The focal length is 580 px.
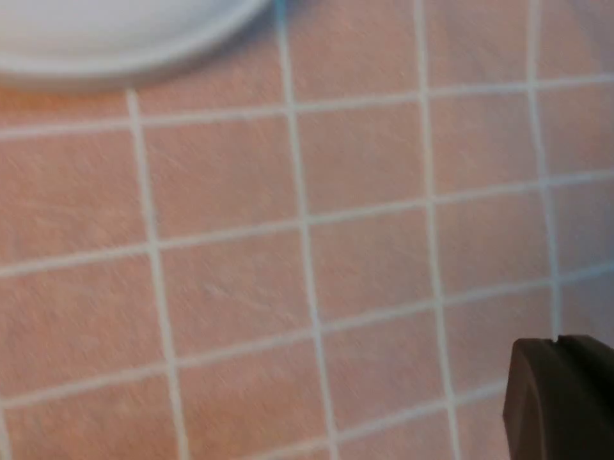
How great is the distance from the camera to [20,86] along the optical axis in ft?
0.523

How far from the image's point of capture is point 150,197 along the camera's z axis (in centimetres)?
17.9

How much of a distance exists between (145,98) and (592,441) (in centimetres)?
14.8

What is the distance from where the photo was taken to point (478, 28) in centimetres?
20.9

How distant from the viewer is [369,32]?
0.197 meters

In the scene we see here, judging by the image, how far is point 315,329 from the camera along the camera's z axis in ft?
0.652

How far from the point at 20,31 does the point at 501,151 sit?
0.530ft

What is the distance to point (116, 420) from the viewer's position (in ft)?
0.591

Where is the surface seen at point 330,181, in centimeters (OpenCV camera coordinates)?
(0.8, -1.7, 19.7)

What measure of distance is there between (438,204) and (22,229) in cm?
13.6

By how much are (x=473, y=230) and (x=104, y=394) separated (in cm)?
13.9

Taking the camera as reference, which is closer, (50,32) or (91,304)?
(50,32)

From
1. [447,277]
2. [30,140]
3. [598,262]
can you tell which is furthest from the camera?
[598,262]

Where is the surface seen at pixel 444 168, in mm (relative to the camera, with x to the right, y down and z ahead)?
(50, -22, 210)

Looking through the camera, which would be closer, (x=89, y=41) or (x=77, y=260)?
(x=89, y=41)

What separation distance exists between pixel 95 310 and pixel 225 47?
0.090 metres

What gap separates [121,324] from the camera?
17.9cm

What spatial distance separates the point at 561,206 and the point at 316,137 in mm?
107

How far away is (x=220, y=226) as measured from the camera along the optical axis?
0.612 ft

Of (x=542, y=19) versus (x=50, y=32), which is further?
(x=542, y=19)

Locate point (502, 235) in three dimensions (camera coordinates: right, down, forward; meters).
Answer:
(0.075, 0.002, 0.219)

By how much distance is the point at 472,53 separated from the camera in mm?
210

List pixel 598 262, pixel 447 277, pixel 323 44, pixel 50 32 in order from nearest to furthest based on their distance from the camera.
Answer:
pixel 50 32, pixel 323 44, pixel 447 277, pixel 598 262
